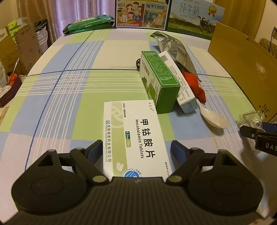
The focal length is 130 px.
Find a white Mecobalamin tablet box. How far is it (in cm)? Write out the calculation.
Position in the image: (135, 128)
Edges: (104, 141), (163, 138)
Size in pixels = √((163 − 104)² + (141 − 138)²) = 59 px
True size ≈ 6.9 cm
Depth = focal length × true size ÷ size in pixels = 130 × 6.9 ÷ 59 = 15.2 cm
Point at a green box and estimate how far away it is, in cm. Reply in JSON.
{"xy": [159, 78], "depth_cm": 17.4}
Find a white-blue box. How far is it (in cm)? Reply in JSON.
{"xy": [183, 90], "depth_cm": 18.5}
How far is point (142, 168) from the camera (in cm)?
12.3
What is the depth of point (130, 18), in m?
0.43
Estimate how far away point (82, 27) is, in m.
0.42
